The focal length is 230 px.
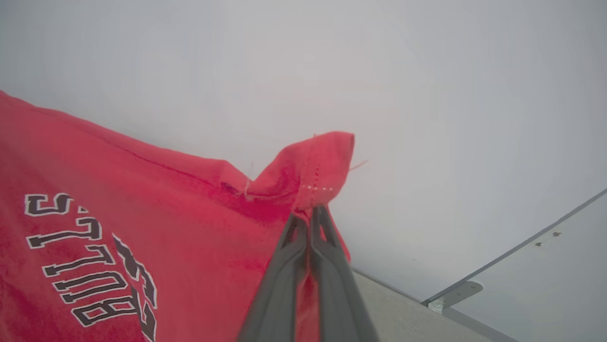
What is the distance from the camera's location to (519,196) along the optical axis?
0.354 meters

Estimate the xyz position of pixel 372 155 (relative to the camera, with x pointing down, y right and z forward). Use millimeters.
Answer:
(-24, 117, 390)

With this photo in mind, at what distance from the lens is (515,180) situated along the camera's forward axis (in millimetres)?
340

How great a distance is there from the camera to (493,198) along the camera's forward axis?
0.367m

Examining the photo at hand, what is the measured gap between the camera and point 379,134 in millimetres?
367

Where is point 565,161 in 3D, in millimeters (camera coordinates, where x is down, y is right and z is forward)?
(-10, 363, 306)

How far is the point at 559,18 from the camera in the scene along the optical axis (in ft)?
0.730

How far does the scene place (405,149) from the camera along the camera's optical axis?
368 millimetres

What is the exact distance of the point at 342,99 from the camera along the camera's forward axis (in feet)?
1.160

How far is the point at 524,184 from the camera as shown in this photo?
13.32 inches

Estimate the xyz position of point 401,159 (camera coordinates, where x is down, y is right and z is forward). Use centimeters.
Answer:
(-1.6, 16.0, 37.9)

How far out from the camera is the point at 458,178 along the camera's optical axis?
364mm
